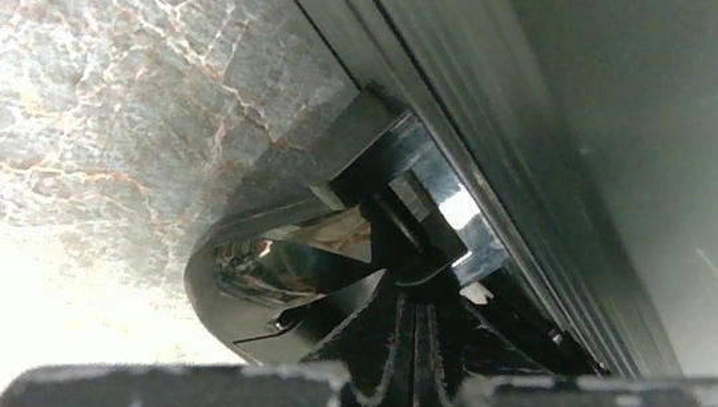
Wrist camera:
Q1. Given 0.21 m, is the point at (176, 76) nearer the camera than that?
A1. yes

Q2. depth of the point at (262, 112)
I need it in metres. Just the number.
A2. 0.127

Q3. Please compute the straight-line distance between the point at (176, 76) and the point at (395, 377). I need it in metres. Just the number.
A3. 0.076

